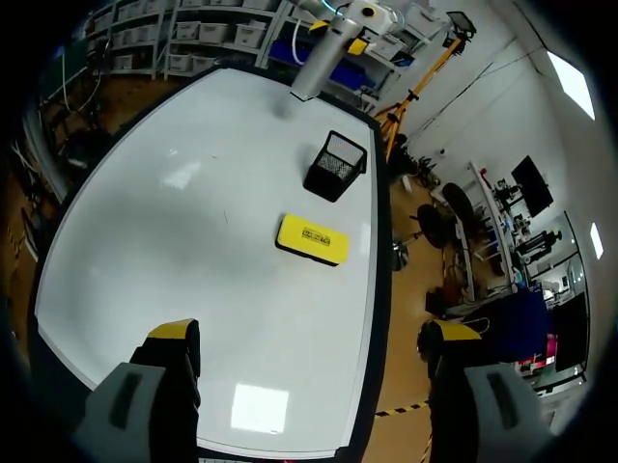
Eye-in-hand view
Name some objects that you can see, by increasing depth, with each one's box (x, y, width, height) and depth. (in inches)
white desk: [35, 69, 343, 391]; 10.0 in
yellow whiteboard eraser: [275, 214, 74, 52]; 11.6 in
black mesh pen holder: [303, 131, 64, 72]; 11.8 in

